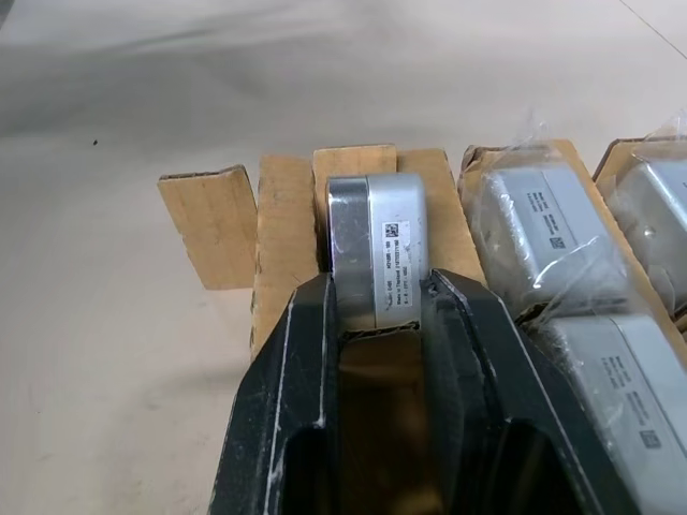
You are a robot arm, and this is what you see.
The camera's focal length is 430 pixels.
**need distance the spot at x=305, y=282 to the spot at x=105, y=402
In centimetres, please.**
Approximately 7.5 centimeters.

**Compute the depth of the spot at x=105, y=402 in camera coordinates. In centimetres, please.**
Approximately 12.1 centimeters.

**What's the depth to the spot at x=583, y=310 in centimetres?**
Approximately 9.3 centimeters.

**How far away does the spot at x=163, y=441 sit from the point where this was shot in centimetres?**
Approximately 11.5 centimeters.

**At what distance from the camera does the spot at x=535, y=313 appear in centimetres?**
Approximately 9.6 centimeters.

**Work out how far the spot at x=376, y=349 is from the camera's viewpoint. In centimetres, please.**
Approximately 10.0 centimeters.

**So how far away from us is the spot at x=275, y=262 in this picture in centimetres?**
Approximately 10.6 centimeters.

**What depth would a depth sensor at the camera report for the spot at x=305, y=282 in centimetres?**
Approximately 9.3 centimeters.

